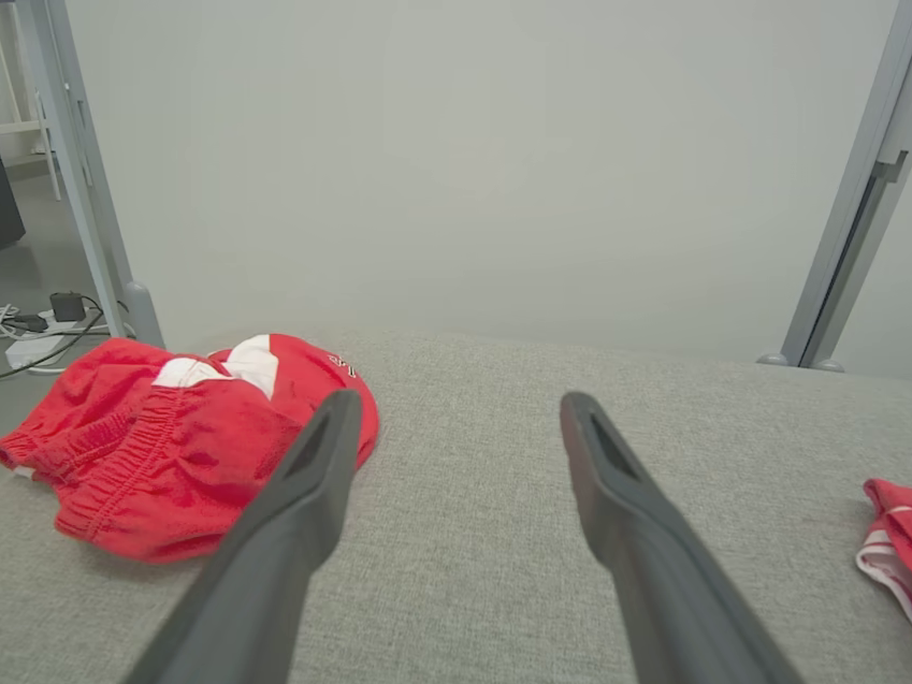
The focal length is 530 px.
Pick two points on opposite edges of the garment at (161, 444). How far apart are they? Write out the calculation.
Physical size: about 16.6 cm
Endpoints: (59, 504), (323, 351)
Size in pixels = sqrt((323 - 59)^2 + (504 - 351)^2) = 305 px
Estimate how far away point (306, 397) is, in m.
0.270
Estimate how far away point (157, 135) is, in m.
0.723
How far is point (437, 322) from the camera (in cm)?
78.0
